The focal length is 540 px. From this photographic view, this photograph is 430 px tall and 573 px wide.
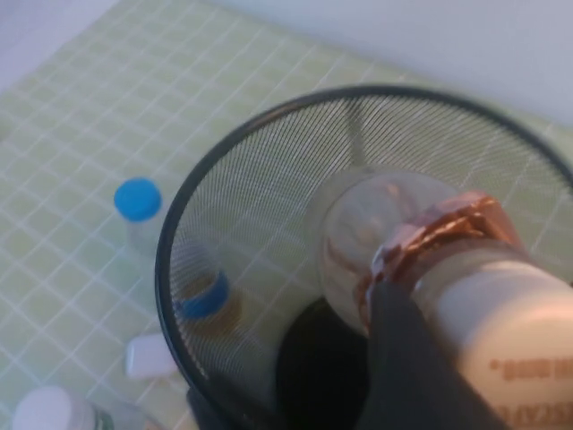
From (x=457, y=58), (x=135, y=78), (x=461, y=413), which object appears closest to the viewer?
(x=461, y=413)

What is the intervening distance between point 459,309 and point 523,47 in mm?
554

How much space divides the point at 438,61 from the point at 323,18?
15.5 centimetres

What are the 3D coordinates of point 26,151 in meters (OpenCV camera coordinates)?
(-0.367, -0.106, 0.780)

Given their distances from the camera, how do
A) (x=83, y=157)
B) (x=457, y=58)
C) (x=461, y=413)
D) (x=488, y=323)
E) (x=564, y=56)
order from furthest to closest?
(x=83, y=157) > (x=457, y=58) > (x=564, y=56) > (x=488, y=323) > (x=461, y=413)

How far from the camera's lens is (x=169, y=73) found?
835 millimetres

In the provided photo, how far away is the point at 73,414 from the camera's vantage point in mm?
436

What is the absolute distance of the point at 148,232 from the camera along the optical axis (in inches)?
16.55

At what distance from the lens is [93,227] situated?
0.684 m

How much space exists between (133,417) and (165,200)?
0.269 meters

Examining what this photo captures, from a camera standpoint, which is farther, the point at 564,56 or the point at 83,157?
the point at 83,157

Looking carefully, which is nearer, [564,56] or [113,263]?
[564,56]

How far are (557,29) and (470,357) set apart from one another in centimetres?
54.2

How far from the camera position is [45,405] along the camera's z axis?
43.7cm

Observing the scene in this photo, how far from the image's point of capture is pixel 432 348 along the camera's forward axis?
8.5 centimetres

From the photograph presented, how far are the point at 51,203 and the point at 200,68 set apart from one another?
29.8cm

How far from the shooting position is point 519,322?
0.092 m

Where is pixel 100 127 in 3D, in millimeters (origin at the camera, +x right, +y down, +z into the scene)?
(-265, -142, 787)

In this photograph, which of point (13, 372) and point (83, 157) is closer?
point (13, 372)

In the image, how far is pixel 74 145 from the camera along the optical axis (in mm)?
773

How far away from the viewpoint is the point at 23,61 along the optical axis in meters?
0.852

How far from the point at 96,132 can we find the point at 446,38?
0.488 m

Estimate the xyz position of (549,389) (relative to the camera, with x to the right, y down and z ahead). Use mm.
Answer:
(46, 28, 95)
